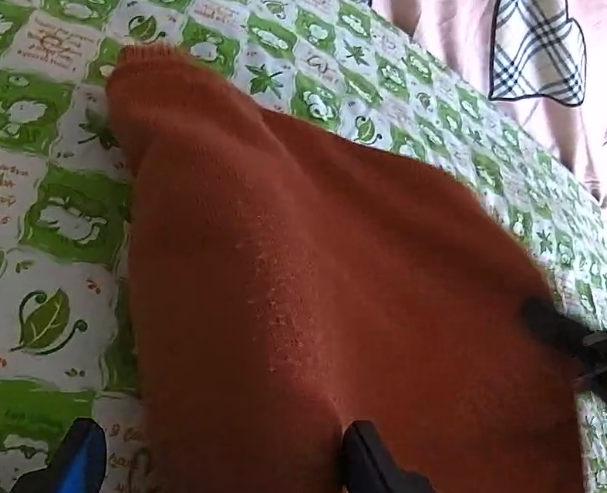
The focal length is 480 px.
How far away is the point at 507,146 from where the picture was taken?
1.665 ft

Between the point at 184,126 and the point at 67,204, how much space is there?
0.054 metres

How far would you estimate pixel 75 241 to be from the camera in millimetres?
159

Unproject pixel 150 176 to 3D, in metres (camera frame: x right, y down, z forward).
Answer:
(-0.052, -0.025, 0.157)

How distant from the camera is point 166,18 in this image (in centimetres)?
26.0

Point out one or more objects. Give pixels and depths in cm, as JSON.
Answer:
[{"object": "rust-orange knitted garment", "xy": [310, 326], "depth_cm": 13.6}]

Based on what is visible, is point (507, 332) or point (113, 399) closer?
point (113, 399)

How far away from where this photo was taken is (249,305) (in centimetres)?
13.0

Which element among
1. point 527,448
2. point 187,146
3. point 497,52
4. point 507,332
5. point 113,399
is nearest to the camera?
point 113,399

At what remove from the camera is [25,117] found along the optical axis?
0.174 m

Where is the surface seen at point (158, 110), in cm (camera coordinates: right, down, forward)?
(-5.6, -5.6, 18.1)

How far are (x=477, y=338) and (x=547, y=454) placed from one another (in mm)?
68

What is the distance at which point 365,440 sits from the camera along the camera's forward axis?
10.6 centimetres

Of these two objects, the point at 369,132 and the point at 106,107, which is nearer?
the point at 106,107

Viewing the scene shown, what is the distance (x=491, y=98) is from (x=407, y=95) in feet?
0.698

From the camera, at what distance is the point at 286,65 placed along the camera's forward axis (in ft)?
1.001

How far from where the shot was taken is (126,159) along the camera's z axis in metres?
0.177

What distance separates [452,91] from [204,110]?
36.3cm
